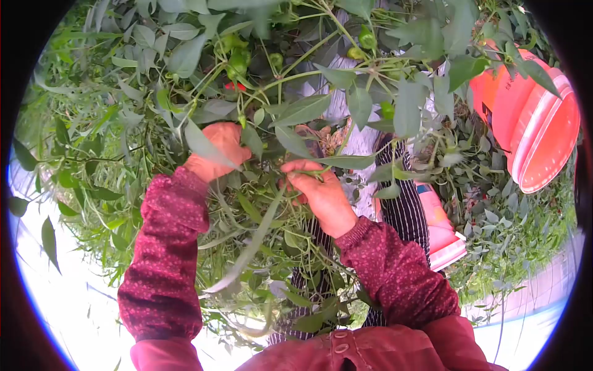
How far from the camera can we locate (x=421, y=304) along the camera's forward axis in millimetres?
184

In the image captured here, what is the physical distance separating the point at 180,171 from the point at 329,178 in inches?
7.89

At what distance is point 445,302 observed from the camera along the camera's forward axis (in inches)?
6.48

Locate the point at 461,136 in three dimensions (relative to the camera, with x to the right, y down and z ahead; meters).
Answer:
(0.593, -0.185, 0.489)

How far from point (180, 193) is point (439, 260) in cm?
63.6

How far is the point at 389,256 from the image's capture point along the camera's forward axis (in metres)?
0.22

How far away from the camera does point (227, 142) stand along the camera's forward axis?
0.25m

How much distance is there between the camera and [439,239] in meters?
0.47

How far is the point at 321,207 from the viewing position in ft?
0.80

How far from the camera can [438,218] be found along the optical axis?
49.2 centimetres

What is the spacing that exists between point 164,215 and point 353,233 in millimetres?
242

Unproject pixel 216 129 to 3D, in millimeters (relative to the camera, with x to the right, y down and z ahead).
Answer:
(-120, -85, 250)

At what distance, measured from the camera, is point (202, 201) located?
232 millimetres

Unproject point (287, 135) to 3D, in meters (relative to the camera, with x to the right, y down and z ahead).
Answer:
(-0.012, -0.053, 0.191)

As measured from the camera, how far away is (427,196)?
0.56 metres
